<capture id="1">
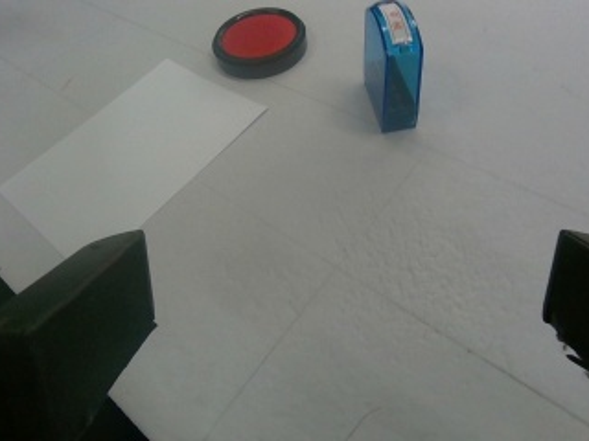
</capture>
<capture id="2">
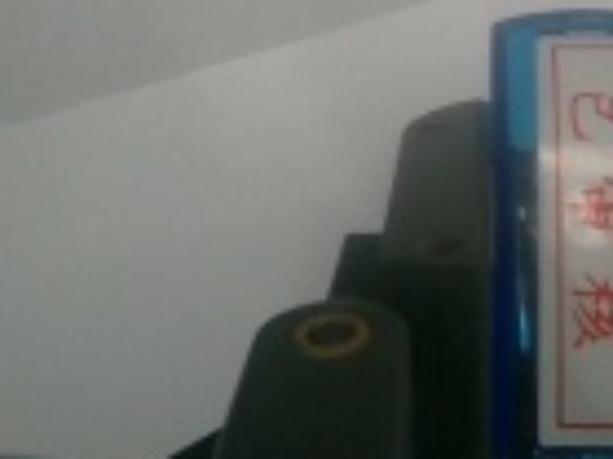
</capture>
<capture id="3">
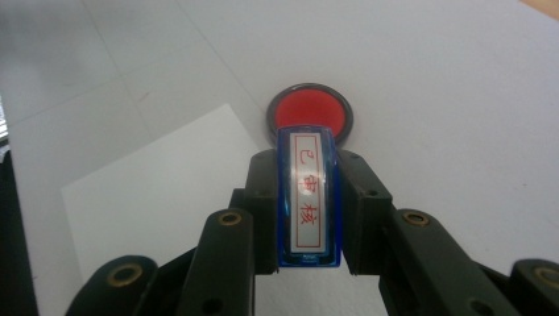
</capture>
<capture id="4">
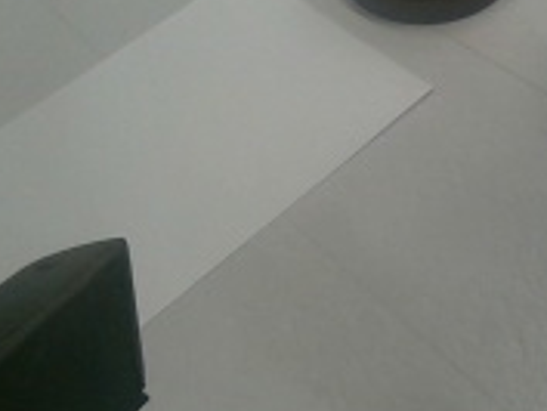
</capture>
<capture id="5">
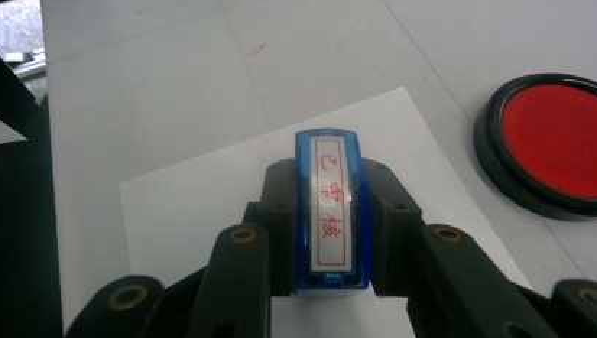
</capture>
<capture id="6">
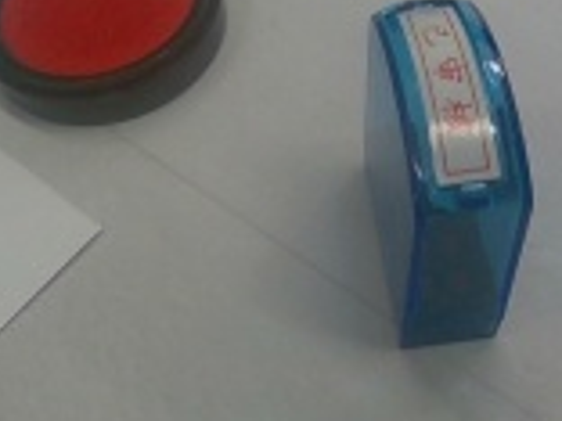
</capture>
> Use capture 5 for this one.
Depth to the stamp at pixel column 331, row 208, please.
approx. 88 millimetres
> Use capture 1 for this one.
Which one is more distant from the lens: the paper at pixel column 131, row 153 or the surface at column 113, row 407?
the paper at pixel column 131, row 153
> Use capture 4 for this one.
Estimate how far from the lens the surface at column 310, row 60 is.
approx. 249 millimetres
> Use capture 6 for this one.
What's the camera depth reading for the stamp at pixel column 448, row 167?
approx. 127 millimetres
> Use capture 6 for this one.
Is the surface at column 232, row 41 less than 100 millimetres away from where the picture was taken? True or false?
false
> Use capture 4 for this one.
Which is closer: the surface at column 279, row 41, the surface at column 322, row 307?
the surface at column 322, row 307
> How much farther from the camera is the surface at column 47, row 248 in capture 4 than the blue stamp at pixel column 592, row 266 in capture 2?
145 millimetres
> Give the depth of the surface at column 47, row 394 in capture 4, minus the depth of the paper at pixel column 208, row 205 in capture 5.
-66 millimetres
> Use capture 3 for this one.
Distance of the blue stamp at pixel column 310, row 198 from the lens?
approx. 91 millimetres
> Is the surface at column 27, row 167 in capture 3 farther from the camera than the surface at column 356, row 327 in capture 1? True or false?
true
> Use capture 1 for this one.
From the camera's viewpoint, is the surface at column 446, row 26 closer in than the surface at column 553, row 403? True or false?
false
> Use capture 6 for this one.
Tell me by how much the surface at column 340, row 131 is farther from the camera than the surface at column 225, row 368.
approx. 30 millimetres
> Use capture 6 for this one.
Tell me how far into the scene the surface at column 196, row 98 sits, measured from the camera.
approx. 212 millimetres
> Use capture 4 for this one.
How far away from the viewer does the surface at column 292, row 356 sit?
approx. 187 millimetres
